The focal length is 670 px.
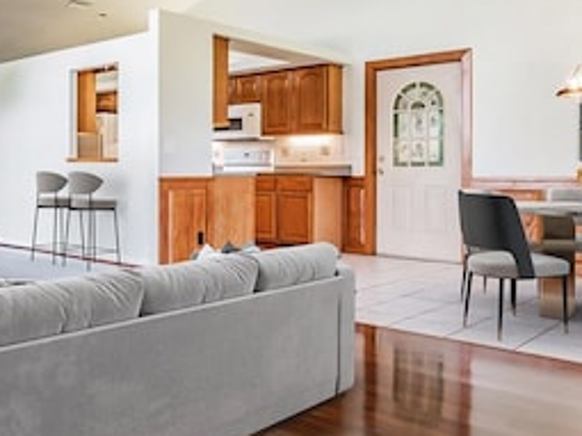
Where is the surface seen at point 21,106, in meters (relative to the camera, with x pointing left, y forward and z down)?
(3.56, 8.36, -1.48)

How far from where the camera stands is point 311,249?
3387 millimetres

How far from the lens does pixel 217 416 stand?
269cm

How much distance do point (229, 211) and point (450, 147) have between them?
8.69ft

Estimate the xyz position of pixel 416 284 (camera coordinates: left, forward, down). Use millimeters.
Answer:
(-1105, 6752, 603)

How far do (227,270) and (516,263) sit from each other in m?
2.81

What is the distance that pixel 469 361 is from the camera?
426cm

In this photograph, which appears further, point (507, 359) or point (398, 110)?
point (398, 110)

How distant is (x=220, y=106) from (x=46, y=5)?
9.96 ft

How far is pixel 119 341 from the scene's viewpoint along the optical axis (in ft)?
7.28

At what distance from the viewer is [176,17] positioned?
6.72 m

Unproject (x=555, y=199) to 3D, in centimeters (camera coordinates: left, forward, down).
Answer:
(-222, 651, -18)

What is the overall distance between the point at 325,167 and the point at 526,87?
2525 mm

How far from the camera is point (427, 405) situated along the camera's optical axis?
3.49 meters

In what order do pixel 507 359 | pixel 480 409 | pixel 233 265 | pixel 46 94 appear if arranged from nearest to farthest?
pixel 233 265
pixel 480 409
pixel 507 359
pixel 46 94

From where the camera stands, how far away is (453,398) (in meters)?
3.61

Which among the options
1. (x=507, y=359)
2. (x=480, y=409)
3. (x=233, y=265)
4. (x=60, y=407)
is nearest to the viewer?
(x=60, y=407)

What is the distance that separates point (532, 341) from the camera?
15.7ft

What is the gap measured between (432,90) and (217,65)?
2579 mm

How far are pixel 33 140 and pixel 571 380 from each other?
21.8 feet

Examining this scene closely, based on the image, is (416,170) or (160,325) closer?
(160,325)

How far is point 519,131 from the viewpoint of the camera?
7706 millimetres

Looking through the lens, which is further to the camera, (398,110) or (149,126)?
(398,110)
